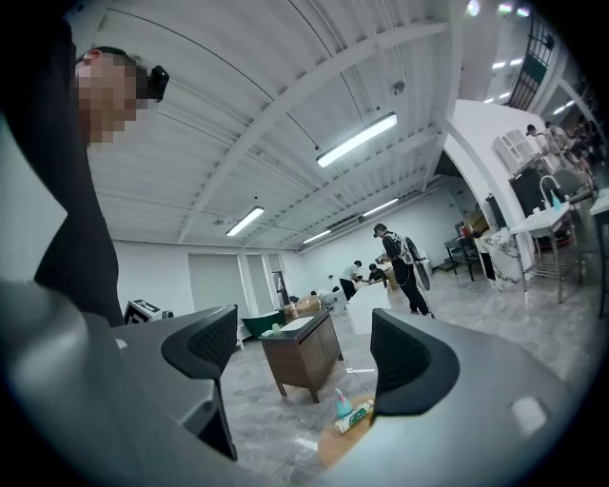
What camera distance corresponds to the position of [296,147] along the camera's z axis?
5.960 feet

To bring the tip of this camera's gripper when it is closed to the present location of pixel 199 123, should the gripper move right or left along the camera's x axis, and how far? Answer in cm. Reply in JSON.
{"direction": "left", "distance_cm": 105.4}

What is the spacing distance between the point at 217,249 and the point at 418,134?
5.383 meters

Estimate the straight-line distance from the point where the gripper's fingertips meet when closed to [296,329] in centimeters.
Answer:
144.2

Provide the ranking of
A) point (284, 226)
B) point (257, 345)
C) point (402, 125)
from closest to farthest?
point (402, 125) < point (257, 345) < point (284, 226)

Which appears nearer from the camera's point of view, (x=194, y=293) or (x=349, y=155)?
(x=349, y=155)

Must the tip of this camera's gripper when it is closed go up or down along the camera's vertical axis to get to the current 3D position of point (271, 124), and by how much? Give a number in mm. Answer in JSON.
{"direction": "up", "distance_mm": 1246}

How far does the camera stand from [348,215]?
4.282m

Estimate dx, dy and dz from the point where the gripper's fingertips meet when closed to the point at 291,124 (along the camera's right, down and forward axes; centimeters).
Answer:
(-11.3, -143.0, 134.0)

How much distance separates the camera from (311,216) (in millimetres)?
4180

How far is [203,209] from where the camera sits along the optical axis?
7.774 feet

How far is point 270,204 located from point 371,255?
11.169ft

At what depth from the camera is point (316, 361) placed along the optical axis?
1.136 metres

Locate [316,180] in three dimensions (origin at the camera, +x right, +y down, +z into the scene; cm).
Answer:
(28.1, -114.4, 265.2)

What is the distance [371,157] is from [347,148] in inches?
43.62

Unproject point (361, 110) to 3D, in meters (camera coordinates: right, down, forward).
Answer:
(0.763, -1.660, 1.409)

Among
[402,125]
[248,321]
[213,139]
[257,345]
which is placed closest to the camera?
[213,139]

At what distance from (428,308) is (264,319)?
3.372m

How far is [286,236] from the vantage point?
4.967m

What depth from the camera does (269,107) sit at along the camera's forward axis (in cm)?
114.2

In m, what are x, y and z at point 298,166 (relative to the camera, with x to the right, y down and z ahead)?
(-0.056, -1.175, 2.184)

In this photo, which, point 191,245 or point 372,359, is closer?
point 372,359

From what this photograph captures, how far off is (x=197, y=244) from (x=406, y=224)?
6.431 m

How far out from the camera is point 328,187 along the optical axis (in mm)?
2846

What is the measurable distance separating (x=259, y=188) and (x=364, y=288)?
3.173m

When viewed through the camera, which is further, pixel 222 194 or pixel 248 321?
pixel 248 321

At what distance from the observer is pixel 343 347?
1856 millimetres
